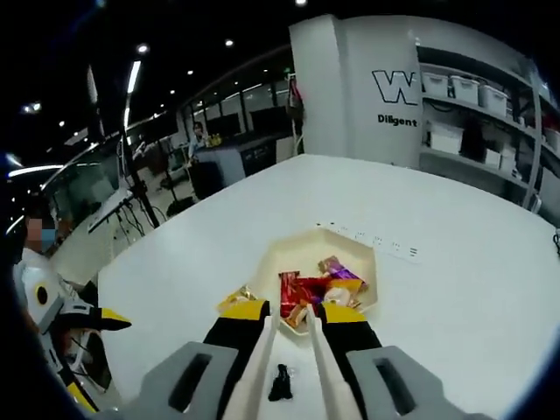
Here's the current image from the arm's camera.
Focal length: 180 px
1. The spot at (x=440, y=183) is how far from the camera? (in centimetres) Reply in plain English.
Measured from the camera, the spot at (x=440, y=183) is 58.5 cm away.
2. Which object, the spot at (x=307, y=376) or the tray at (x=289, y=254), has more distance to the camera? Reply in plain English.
Of the spot at (x=307, y=376) and the tray at (x=289, y=254), the more remote from the camera is the tray at (x=289, y=254).
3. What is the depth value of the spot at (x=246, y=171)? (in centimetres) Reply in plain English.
The camera's distance to the spot at (x=246, y=171) comes out to 220.7 cm.
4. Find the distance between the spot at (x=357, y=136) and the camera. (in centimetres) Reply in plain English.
The spot at (x=357, y=136) is at a depth of 232.0 cm.
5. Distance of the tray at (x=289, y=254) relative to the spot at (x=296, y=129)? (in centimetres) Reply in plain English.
The straight-line distance between the spot at (x=296, y=129) and the tray at (x=289, y=254) is 253.1 cm.
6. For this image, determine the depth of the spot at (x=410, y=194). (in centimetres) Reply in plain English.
From where the picture was taken, the spot at (x=410, y=194) is about 52.8 cm away.
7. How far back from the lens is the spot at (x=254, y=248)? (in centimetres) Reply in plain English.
Measured from the camera, the spot at (x=254, y=248) is 40.4 cm away.
